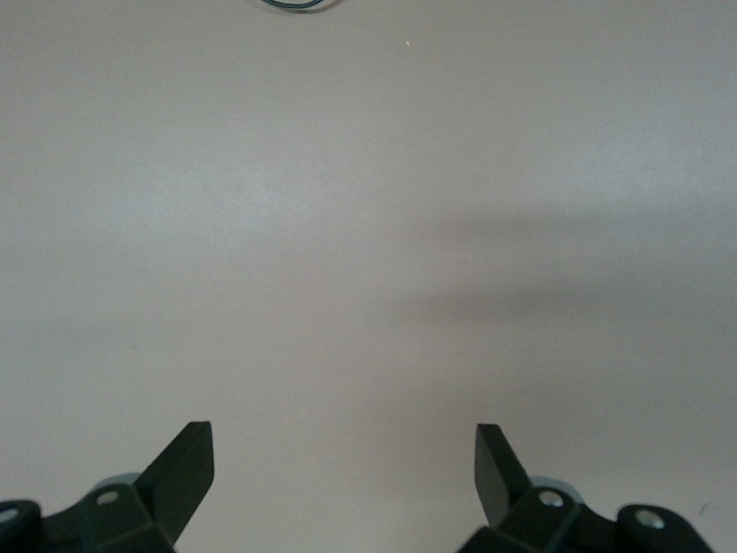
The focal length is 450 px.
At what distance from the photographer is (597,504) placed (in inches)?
24.82

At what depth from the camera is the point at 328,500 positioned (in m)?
0.597

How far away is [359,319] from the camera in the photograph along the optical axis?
22.05 inches

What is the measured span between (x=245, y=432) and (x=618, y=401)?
1.576 ft

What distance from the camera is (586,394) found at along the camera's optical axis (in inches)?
22.03

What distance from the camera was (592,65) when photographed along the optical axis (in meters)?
0.503

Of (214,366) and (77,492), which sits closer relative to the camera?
(214,366)

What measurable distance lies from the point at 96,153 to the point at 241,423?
38.4 cm

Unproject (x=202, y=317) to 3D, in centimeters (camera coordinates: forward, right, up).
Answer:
(56.9, -21.6, -4.4)

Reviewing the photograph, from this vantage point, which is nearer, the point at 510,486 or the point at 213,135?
the point at 510,486

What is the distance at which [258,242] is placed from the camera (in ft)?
1.806

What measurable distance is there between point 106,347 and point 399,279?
1.281ft

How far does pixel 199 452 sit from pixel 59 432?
616 millimetres

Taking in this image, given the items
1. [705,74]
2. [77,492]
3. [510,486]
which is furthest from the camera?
[77,492]

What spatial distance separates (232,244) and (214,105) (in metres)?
0.166

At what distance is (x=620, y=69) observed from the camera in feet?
1.646

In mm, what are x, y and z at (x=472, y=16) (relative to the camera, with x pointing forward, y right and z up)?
(507, 115, 303)

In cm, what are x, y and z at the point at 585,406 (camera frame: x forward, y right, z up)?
(56.2, 27.0, -15.6)

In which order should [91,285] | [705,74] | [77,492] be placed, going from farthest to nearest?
1. [77,492]
2. [91,285]
3. [705,74]

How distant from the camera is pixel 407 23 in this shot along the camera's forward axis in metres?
0.511

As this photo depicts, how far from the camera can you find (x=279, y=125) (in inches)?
20.82

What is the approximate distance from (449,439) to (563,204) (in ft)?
1.068

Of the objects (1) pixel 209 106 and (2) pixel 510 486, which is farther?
(1) pixel 209 106
